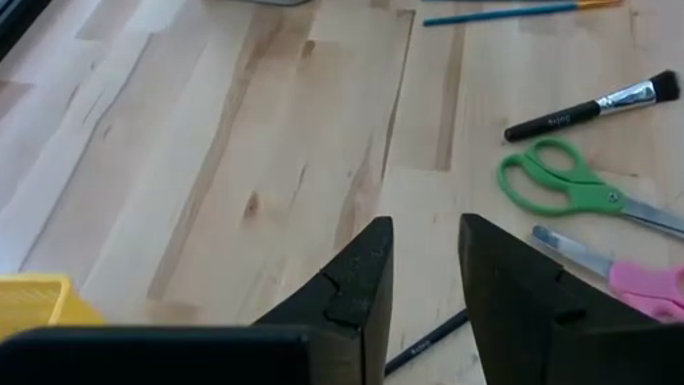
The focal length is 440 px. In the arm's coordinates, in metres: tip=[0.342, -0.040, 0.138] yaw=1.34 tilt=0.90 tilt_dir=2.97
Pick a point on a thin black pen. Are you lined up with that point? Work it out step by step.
Thin black pen: at (423, 341)
Going straight down, the gripper lands at: (425, 336)
Gap right in the image ≈ -0.001 m
Gap up in the image ≈ -0.002 m
Image right, in the arm's axes = (cos(yaw), sin(yaw)) = (cos(1.34), sin(1.34)) = (0.229, 0.973)
Image up, in the arm's axes = (-sin(yaw), cos(yaw)) = (-0.973, 0.229)
Move = gap right × image right + gap up × image up = -0.001 × (0.229, 0.973) + (-0.002) × (-0.973, 0.229) = (0.002, -0.001) m
Goal = tip + move = (0.342, -0.040) + (0.002, -0.001) = (0.344, -0.041) m
Distance to move = √(0.002² + (-0.001)²) = 0.002 m
Lined up (within 0.02 m)? 0.002 < 0.02, so yes
